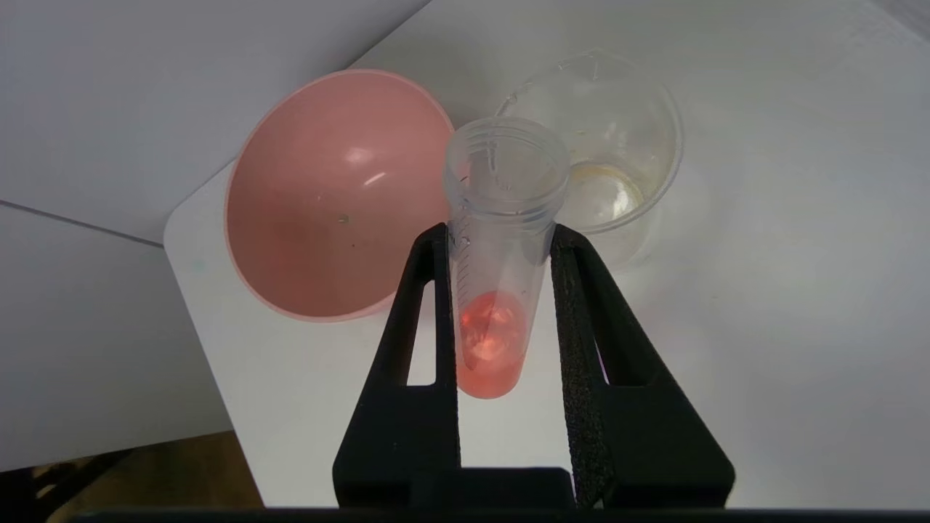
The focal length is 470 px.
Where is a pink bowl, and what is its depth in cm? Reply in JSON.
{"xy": [334, 197], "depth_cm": 33.3}
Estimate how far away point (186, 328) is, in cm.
55.5
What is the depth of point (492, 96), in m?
0.333
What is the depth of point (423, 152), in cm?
31.4
